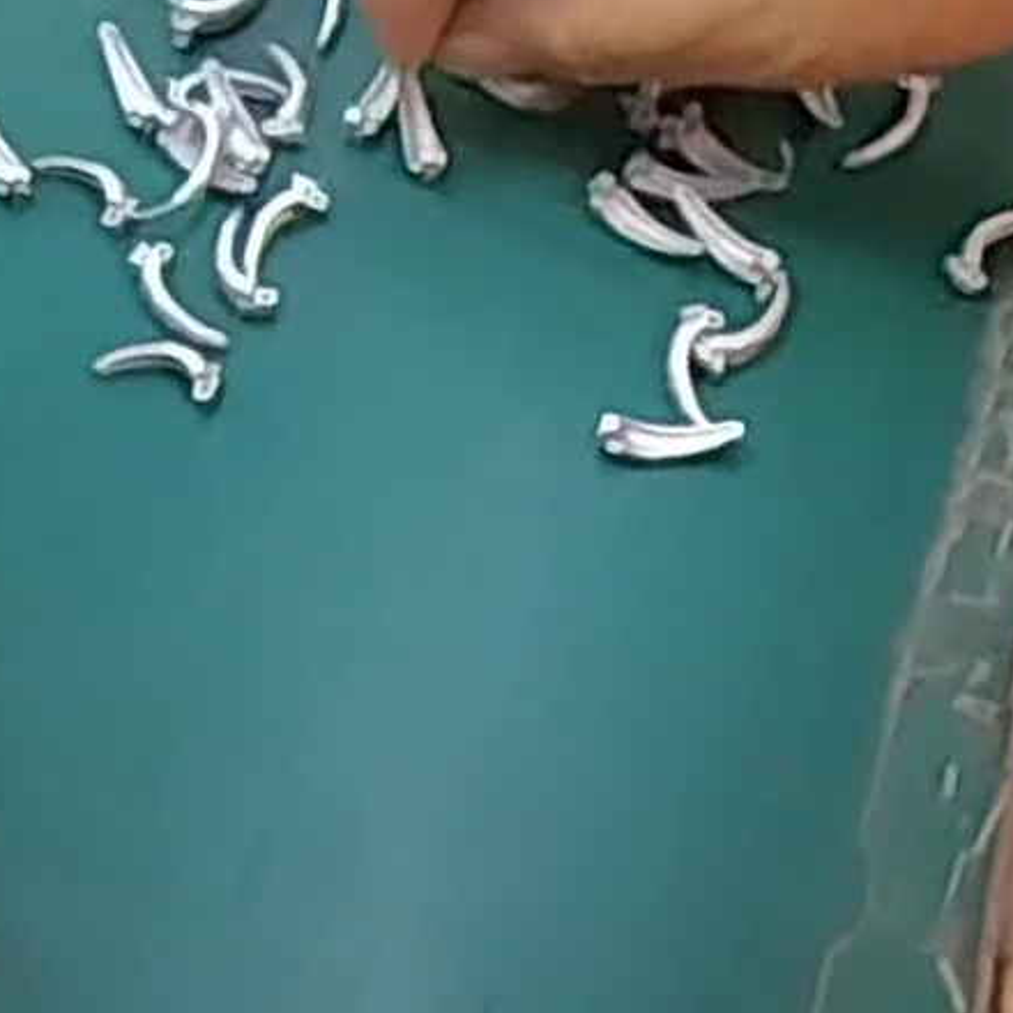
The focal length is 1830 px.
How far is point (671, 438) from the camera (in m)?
0.26
